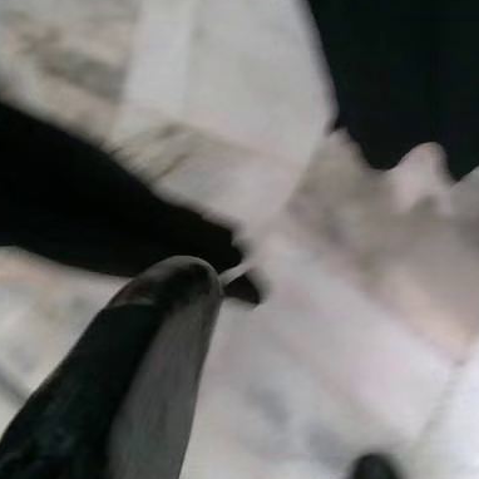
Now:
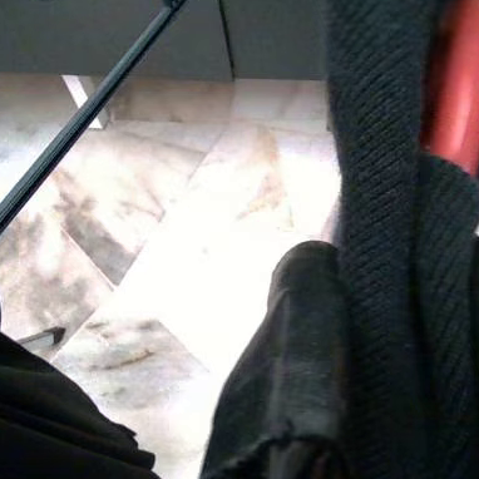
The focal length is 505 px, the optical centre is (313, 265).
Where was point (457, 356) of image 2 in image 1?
moved
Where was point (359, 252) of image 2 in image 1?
moved
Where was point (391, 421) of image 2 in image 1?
moved
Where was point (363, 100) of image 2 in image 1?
moved
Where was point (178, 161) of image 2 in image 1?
out of view
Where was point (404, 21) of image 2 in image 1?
moved
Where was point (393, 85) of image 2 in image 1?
moved
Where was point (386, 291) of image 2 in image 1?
moved
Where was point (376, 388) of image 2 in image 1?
moved
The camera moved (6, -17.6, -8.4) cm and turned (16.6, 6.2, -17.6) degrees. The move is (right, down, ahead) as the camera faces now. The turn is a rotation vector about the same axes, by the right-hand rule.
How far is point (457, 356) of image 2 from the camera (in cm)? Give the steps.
In image 1: it moved, so can't triangulate
Depth by eye ~ 6.7 cm
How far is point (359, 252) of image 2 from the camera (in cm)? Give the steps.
In image 1: it moved, so can't triangulate
Depth by eye ~ 7.2 cm
